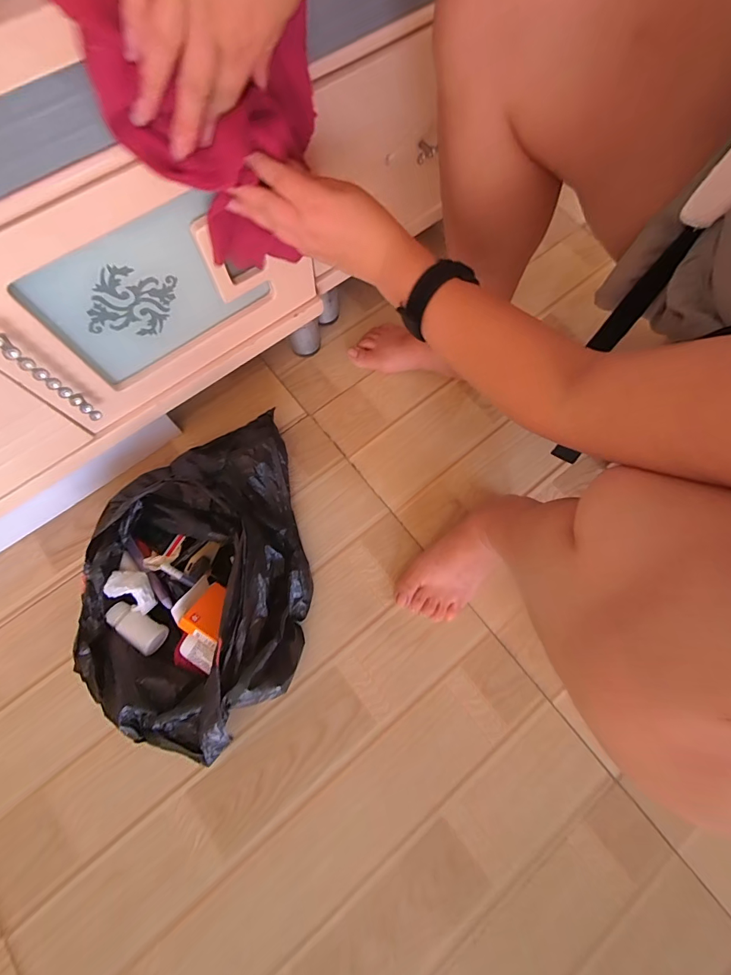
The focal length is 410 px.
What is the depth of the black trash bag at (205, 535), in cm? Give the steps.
Opposite edges: (252, 421), (208, 766)
Physical span ≈ 41.3 cm
Apparent span = √((252 - 208)² + (766 - 421)²) = 348 px
Distance = focal length × physical span / apparent span = 410 × 41.3 / 348 = 48.7 cm
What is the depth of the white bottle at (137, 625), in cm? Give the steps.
Opposite edges: (110, 607), (161, 646)
Physical span ≈ 7.7 cm
Apparent span = √((161 - 110)² + (646 - 607)²) = 64 px
Distance = focal length × physical span / apparent span = 410 × 7.7 / 64 = 49.3 cm
